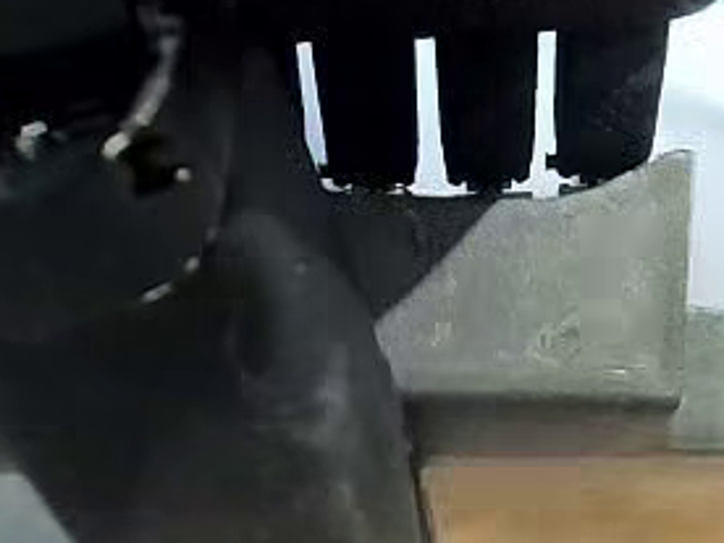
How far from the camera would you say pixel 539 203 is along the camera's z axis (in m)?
0.080

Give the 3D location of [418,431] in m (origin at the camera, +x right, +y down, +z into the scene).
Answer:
(0.006, 0.016, 0.077)

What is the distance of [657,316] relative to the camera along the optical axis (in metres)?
0.077

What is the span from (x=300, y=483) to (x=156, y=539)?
0.014 meters

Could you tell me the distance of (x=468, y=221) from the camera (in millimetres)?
79

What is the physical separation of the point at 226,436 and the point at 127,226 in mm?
18

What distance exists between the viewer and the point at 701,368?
0.295 feet

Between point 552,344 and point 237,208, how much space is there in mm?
35

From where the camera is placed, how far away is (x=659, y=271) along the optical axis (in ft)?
0.258

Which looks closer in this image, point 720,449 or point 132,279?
point 132,279

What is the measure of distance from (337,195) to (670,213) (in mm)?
34

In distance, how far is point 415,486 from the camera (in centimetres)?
7.7

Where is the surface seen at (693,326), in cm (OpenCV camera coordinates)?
(3.9, 0.6, 9.1)

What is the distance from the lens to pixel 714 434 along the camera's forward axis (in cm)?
8.8

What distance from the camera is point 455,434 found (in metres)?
0.077

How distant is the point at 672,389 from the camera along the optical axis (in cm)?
7.7

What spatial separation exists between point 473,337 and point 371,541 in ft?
0.071

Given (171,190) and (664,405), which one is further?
(664,405)

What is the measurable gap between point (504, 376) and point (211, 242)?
1.30 inches

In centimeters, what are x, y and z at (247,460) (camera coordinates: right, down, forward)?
(-0.9, 1.5, 6.3)
